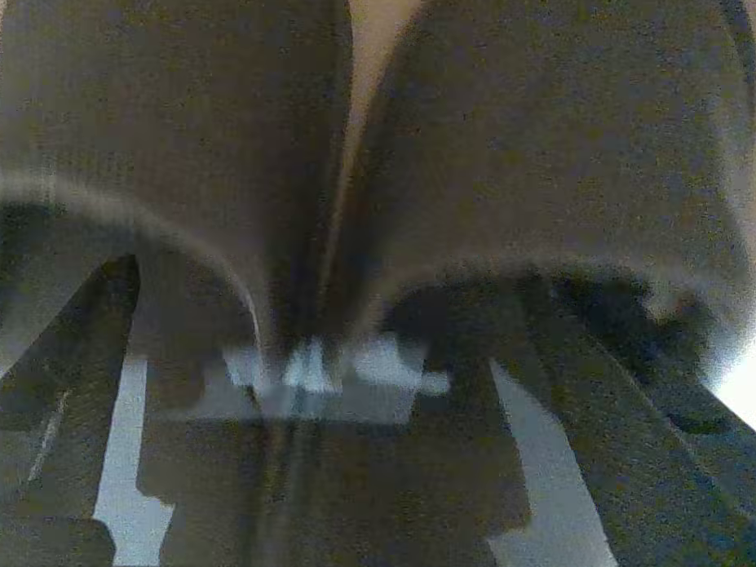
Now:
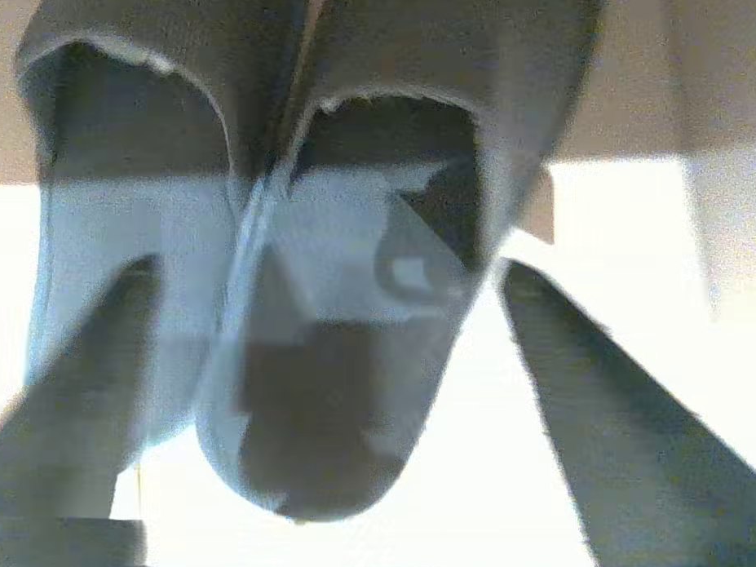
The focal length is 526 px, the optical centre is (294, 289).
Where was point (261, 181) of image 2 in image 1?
[300, 358]
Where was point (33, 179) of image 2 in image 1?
out of view
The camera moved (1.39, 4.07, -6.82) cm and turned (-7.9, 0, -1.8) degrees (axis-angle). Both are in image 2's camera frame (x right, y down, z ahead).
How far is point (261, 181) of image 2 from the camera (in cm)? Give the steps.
Same point in image 1: (300, 358)
Lens distortion: small
Corrected for the turn = (300, 358) rotated by (7.9, 0, 1.8) degrees = (299, 285)
Disparity in y = 285 − 181 = 104 px
Pixels from centre = 285 − 289 = -4 px
Depth = (focal length × move down − pixels from centre × move ahead) / disparity = (526 × 4.07 − (-4) × (-6.82)) / 104 = (2140.82 − 27.28) / 104 = 2113.54 / 104 = 20.3 cm
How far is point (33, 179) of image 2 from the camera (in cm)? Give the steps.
Same point in image 1: out of view, so can't triangulate
Depth ≈ 21.7 cm
